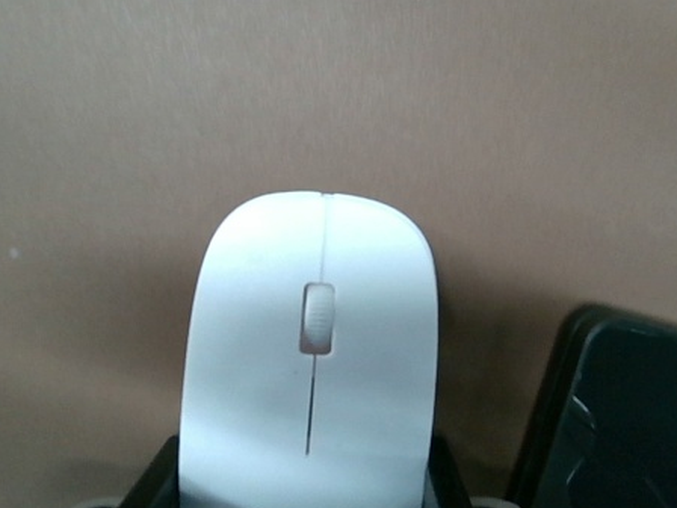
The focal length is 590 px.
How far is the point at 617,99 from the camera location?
0.483 feet

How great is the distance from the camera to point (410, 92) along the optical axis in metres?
0.14

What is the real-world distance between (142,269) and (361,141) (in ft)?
0.21

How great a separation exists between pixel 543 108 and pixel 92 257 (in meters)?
0.12

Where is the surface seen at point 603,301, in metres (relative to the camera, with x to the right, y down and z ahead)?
(0.071, 0.013, 0.156)

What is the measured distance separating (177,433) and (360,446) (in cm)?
4.8

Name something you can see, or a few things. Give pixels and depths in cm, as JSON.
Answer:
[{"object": "mouse", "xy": [312, 396], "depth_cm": 13.7}]

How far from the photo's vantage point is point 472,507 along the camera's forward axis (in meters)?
0.12

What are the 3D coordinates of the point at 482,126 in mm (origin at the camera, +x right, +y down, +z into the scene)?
(36, -32, 147)

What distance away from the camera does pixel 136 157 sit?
0.471 ft

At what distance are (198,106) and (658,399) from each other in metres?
0.14

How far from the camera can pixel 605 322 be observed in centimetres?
14.5

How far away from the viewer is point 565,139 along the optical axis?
0.15 metres

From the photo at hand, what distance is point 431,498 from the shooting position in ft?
0.43

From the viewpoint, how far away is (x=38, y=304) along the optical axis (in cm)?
14.8
